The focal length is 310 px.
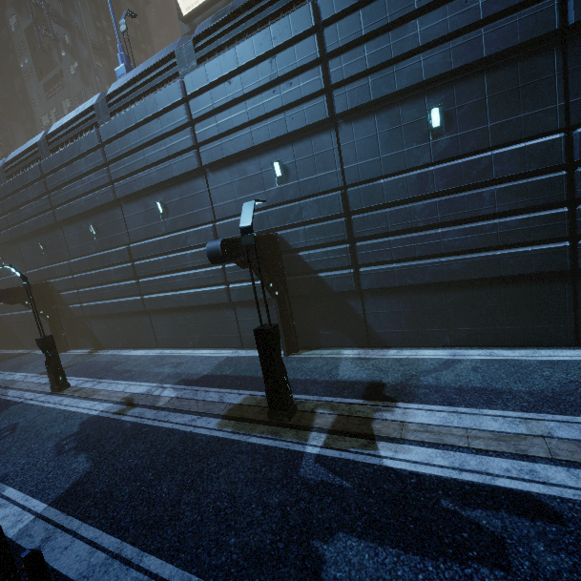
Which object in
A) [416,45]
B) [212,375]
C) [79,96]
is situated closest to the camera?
[416,45]

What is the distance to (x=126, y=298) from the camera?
1740 centimetres

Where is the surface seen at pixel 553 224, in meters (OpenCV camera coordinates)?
(7.16, -1.79, 8.36)

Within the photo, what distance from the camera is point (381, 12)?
9.05 meters

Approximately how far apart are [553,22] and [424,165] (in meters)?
4.06

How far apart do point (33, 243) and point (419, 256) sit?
24.4 metres

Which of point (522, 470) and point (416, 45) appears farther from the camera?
point (416, 45)

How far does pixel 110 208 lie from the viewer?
16.5 metres

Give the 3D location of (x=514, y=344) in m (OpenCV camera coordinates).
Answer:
(6.99, 1.69, 9.57)

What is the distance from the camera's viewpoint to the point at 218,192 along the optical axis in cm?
1320

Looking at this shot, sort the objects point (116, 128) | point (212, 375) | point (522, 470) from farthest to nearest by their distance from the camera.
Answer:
1. point (116, 128)
2. point (212, 375)
3. point (522, 470)

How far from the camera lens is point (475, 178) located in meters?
8.91

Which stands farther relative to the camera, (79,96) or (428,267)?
(79,96)

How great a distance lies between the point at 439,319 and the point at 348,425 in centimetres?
532

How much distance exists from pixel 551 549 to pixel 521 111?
31.9 ft

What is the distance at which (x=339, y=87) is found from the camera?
33.4ft

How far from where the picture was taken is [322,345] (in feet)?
41.2

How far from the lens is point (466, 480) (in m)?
5.19

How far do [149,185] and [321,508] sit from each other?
14812 millimetres

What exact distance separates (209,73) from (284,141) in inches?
165

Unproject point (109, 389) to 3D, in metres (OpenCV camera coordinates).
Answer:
(-7.44, 4.06, 12.46)

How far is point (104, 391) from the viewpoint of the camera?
40.0 ft

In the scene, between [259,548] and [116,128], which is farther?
[116,128]
